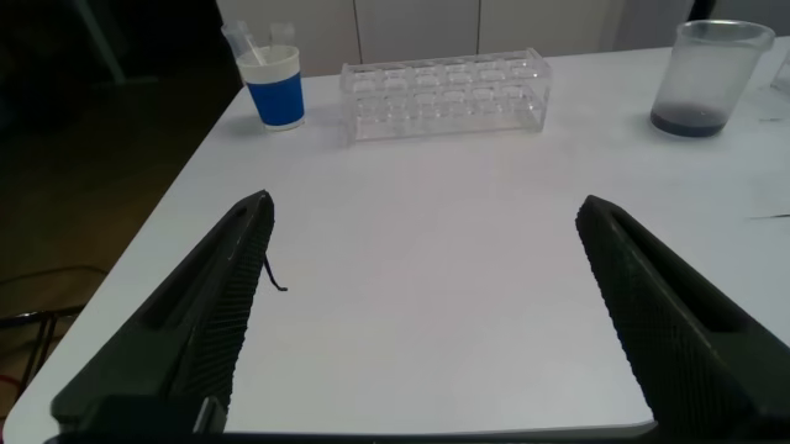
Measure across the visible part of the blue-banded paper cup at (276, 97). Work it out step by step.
Actual size ~ 8.5 cm
Opposite edges: (269, 63), (283, 128)
Size in the image = sqrt((283 - 269)**2 + (128 - 63)**2) = 66 px
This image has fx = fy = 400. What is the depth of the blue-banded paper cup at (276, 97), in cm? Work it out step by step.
Distance = focal length * actual size / size in the image = 400 * 8.5 / 66 = 51.5 cm
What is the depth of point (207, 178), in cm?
46.3
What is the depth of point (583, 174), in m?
0.407
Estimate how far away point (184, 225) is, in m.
0.399
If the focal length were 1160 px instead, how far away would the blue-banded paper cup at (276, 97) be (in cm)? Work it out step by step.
Distance = focal length * actual size / size in the image = 1160 * 8.5 / 66 = 149.4 cm
